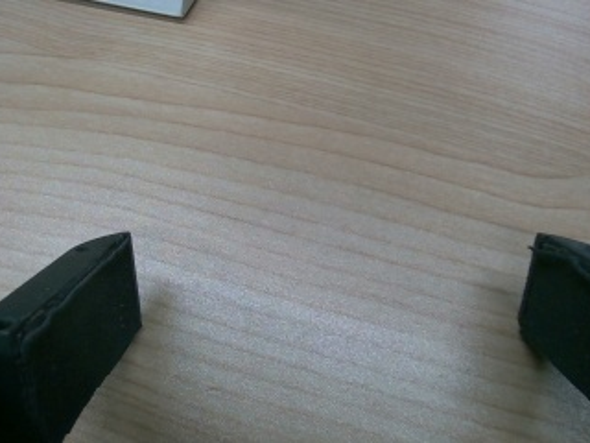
Is the surface at <576, 418> at a shallower depth than the surface at <93, 144>?
yes

Where along the depth axis is the surface at <526, 360>, counting from the camera?
Estimated at 9.4 centimeters.

Out of the surface at <212, 168> and the surface at <98, 255>, which is closer in?
The closer one is the surface at <98, 255>.

Distance of the surface at <185, 290> from the lens?
It's about 10.1 centimeters away.

How far away does the surface at <233, 111> sit from the point where this was shot?
About 12.6 centimeters.

